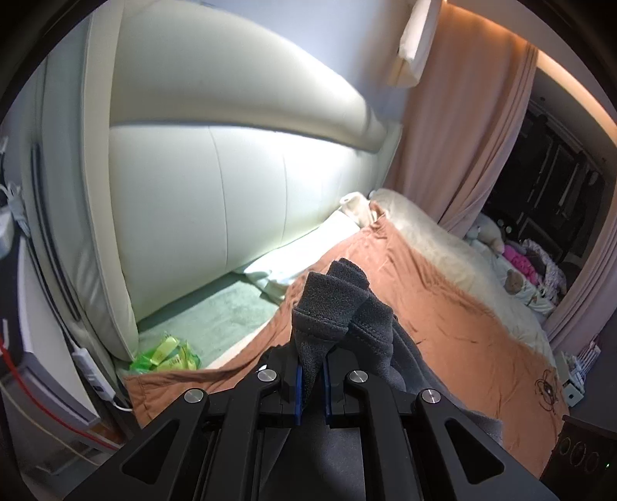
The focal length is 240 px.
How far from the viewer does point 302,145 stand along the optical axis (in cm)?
63.4

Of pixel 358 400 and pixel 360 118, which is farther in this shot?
pixel 360 118

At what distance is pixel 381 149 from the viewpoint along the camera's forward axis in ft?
4.308

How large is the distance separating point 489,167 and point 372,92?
33.10 inches

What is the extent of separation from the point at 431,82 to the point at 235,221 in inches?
59.22

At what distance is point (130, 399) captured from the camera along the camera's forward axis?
0.863 feet

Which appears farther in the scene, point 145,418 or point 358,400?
point 145,418

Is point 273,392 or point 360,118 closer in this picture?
point 273,392

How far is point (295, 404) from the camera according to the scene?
69mm

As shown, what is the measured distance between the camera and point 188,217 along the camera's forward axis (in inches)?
15.16

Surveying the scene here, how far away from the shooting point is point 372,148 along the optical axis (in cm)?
118.0

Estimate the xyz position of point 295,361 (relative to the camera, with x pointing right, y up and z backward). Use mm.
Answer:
(-5, -38, -89)

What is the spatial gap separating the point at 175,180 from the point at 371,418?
0.412 meters

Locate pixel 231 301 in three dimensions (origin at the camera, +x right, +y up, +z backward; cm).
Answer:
(-19.3, -8.8, -56.6)

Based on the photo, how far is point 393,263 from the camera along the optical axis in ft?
2.696

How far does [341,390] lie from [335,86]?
2.698ft

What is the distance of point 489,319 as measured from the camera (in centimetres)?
85.6
